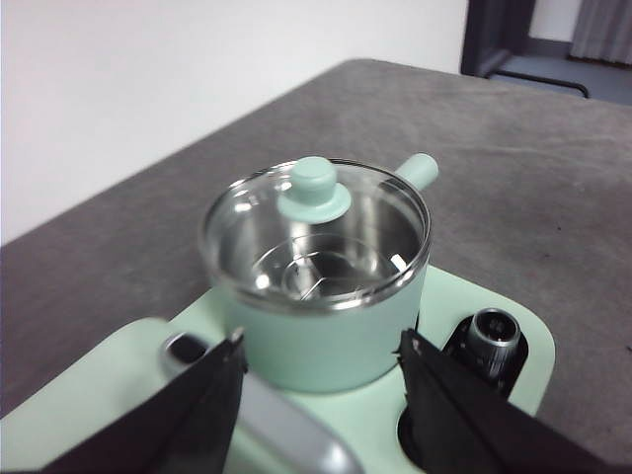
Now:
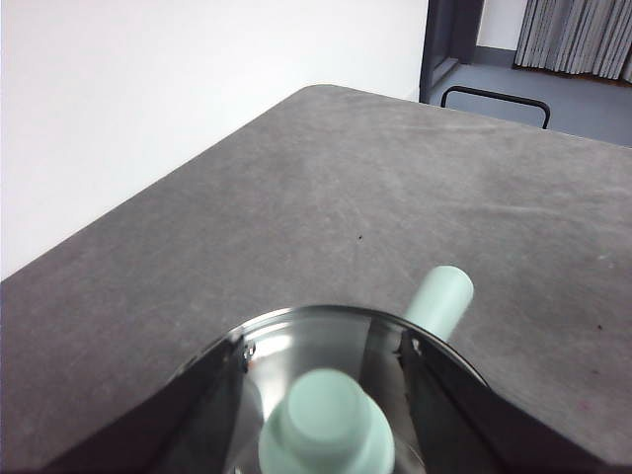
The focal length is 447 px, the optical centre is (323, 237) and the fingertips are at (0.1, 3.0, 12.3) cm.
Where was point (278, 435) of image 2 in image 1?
[289, 193]
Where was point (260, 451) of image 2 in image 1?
[278, 204]
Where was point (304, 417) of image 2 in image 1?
[301, 171]
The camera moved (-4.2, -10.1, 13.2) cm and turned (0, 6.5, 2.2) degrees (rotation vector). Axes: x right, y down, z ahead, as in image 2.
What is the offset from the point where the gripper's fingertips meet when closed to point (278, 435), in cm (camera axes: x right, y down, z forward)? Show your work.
Match in image 1: (289, 193)
Lens distortion: small
Corrected for the turn = (289, 193) rotated by (0, -6.5, -2.2) degrees = (236, 195)
Parallax in y = 195 - 435 = -240 px
Pixels from centre = 195 - 237 = -42 px
Depth = (focal length · move down - pixels from centre · move ahead) / parallax = (447 · (-10.1) - (-42) · 13.2) / (-240) = (-4514.7 - (-554.4)) / (-240) = -3960.3 / (-240) = 16.5 cm
Right of the camera = (x - centre x) · depth / focal length = (278 - 323) · 16.5 / 447 = -1.7 cm
Down from the camera = (y - centre y) · depth / focal length = (435 - 237) · 16.5 / 447 = 7.3 cm
Offset = (right, down, depth) - fingertips = (-1.7, 7.3, 16.5) - (0.1, 3.0, 12.3) = (-1.8, 4.3, 4.2) cm
Would the fingertips close on that exact spot? no
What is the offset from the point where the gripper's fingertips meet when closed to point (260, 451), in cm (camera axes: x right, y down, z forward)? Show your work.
Match in image 1: (278, 204)
Lens distortion: small
Corrected for the turn = (278, 204) rotated by (0, -6.5, -2.2) degrees = (225, 206)
Parallax in y = 206 - 451 = -245 px
Pixels from centre = 206 - 237 = -31 px
Depth = (focal length · move down - pixels from centre · move ahead) / parallax = (447 · (-10.1) - (-31) · 13.2) / (-245) = (-4514.7 - (-409.2)) / (-245) = -4105.5 / (-245) = 16.8 cm
Right of the camera = (x - centre x) · depth / focal length = (260 - 323) · 16.8 / 447 = -2.4 cm
Down from the camera = (y - centre y) · depth / focal length = (451 - 237) · 16.8 / 447 = 8.0 cm
Offset = (right, down, depth) - fingertips = (-2.4, 8.0, 16.8) - (0.1, 3.0, 12.3) = (-2.5, 5.0, 4.5) cm
Would the fingertips close on that exact spot? no
